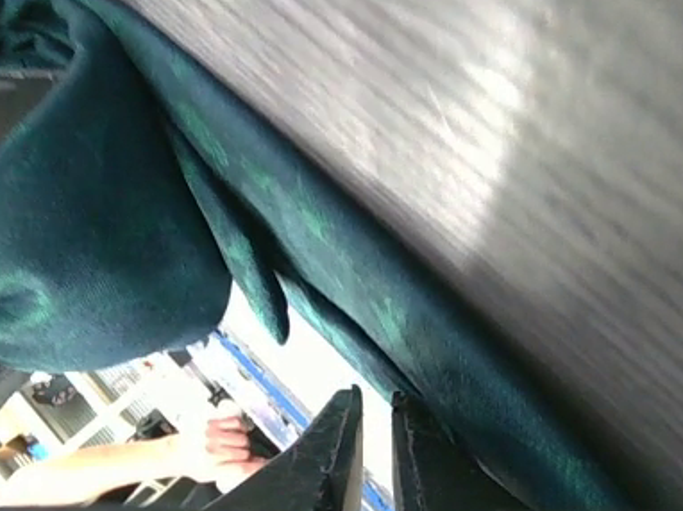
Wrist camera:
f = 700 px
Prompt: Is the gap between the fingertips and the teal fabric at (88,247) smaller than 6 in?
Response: Yes.

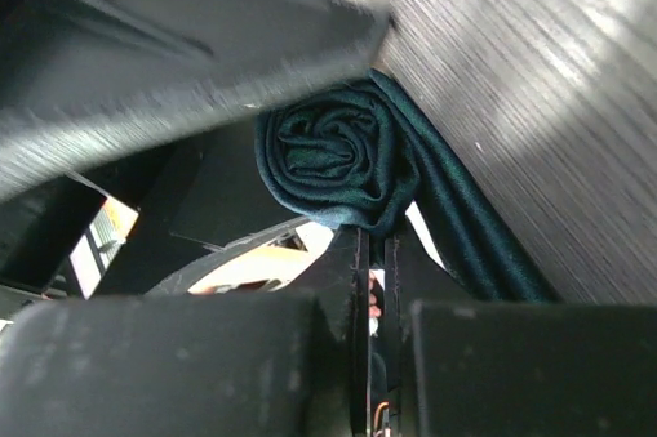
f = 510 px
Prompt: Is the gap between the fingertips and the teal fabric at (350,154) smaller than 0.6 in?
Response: No.

